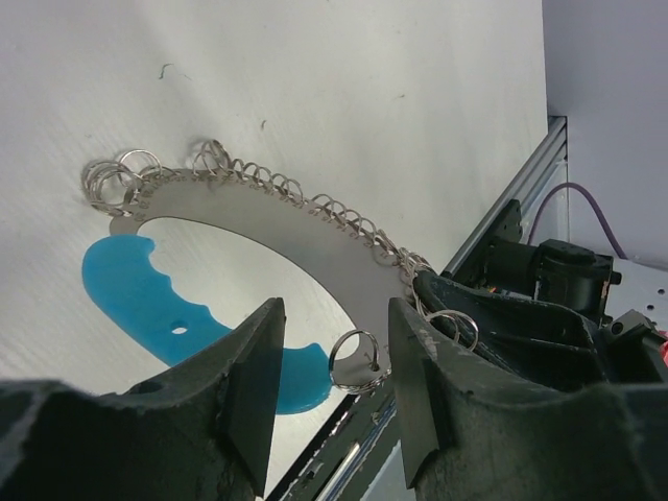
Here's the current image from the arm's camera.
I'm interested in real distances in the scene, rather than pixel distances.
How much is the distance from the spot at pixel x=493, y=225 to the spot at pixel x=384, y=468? 12.7 in
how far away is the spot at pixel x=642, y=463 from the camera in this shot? 1.2 in
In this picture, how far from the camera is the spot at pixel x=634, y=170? 25.4 in
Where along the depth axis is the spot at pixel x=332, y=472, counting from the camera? 15.4 in
